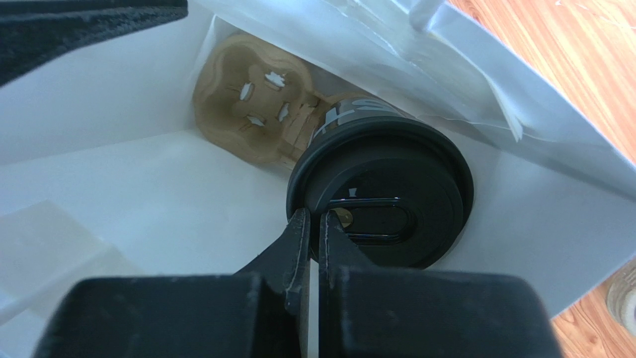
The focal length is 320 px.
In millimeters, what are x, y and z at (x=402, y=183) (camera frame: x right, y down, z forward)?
(37, 2, 135)

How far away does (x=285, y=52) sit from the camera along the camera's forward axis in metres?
0.292

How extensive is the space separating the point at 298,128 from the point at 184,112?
0.369 feet

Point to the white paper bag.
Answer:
[112,127]

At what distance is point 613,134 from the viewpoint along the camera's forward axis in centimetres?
29.9

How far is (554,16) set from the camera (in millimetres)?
281

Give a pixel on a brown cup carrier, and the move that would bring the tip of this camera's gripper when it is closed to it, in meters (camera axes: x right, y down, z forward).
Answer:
(242, 93), offset (-0.070, -0.101, 0.168)

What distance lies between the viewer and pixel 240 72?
0.309 metres

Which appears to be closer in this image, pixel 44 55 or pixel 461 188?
pixel 44 55

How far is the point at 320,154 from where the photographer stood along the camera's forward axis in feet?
0.462

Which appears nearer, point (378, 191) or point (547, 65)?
point (378, 191)

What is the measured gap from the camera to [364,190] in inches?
5.42

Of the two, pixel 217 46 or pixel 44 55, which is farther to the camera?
pixel 217 46

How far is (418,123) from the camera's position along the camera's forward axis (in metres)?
0.136

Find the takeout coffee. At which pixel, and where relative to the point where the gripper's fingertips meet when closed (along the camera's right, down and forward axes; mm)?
(381, 197), offset (30, -9, -11)

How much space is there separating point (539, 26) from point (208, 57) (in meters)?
0.303

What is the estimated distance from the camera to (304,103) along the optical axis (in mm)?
316

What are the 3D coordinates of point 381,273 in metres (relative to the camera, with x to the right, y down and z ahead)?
(0.007, 0.010, 0.034)

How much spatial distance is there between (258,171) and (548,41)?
0.296m

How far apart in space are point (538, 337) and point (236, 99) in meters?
0.320
